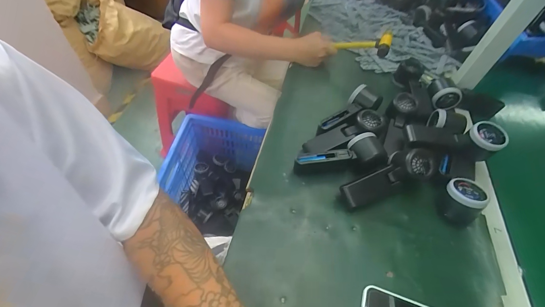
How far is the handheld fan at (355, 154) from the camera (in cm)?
47.0
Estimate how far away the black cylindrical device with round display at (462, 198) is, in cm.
43.0
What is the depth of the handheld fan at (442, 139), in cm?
47.4
